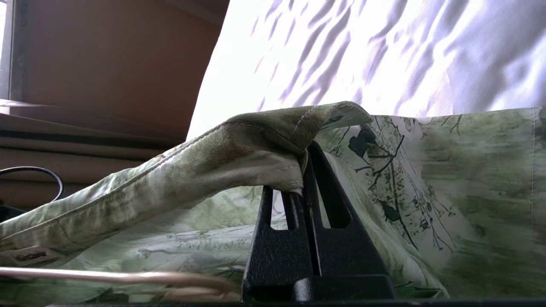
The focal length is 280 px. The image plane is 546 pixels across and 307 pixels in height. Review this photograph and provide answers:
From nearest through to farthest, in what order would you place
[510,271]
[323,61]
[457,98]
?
[510,271], [457,98], [323,61]

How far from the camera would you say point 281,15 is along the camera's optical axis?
18.38 inches

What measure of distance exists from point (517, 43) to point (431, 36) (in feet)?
0.22

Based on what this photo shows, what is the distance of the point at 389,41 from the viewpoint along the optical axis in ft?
0.95

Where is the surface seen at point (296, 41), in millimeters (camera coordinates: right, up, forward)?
(33, 174, 422)

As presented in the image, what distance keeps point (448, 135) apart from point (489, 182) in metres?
0.05

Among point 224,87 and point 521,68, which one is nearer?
point 521,68

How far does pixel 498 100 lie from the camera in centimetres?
20.7

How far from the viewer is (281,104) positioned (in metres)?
0.43

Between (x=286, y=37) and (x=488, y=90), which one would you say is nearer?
(x=488, y=90)

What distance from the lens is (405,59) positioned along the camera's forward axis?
273 millimetres

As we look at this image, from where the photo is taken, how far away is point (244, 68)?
54.7 centimetres

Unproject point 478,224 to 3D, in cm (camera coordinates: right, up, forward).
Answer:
(14.5, -4.9, 19.4)

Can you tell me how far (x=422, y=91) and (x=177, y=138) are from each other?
4.951 feet

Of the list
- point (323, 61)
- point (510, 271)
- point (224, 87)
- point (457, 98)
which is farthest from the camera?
point (224, 87)

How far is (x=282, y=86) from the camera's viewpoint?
1.421ft

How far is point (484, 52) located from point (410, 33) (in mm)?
73

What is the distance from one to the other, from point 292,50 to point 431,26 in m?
0.21

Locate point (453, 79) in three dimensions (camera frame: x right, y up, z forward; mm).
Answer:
(153, 65, 235)

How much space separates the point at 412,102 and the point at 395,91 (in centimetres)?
2.4

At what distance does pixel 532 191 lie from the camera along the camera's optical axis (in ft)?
0.59

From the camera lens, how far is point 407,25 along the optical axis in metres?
0.28
